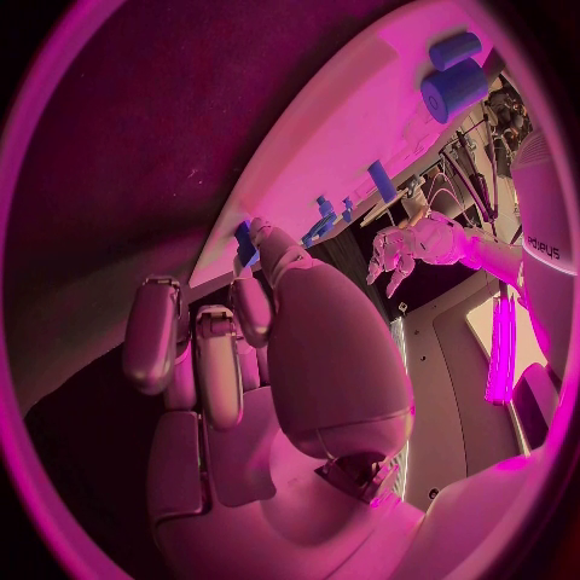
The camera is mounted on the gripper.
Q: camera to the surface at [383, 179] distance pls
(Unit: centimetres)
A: It's roughly 13.1 centimetres from the lens.
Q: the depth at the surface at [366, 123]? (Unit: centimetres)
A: About 7.0 centimetres.
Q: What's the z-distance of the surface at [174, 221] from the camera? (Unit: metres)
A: Maybe 0.078 metres.
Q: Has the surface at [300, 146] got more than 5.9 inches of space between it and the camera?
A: no
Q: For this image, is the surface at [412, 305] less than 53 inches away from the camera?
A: no
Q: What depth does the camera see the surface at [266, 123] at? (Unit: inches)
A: Its depth is about 2.5 inches.
